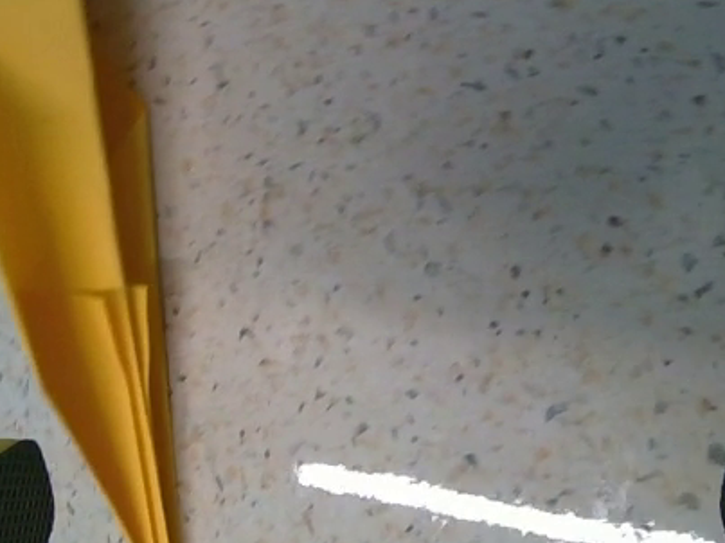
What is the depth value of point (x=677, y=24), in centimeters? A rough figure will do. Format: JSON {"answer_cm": 12}
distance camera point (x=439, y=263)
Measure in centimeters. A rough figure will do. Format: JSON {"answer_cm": 15}
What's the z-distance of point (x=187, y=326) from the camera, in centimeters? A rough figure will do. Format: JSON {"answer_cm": 18}
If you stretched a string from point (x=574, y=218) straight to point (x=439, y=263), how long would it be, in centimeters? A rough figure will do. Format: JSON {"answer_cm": 3}
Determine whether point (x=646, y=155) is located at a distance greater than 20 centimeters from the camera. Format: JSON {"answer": false}
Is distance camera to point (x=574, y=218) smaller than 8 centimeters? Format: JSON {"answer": false}
